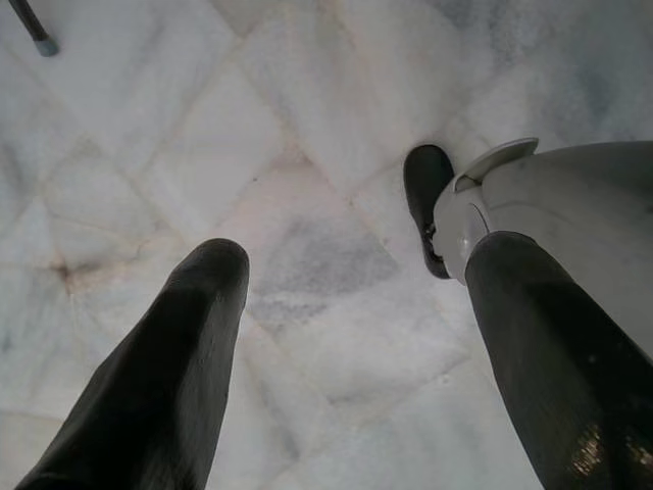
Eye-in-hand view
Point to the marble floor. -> (x=305, y=121)
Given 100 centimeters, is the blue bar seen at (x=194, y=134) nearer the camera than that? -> can't see any blue bar
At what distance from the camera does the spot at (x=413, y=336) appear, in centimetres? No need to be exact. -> 62
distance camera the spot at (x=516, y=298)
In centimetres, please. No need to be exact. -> 8
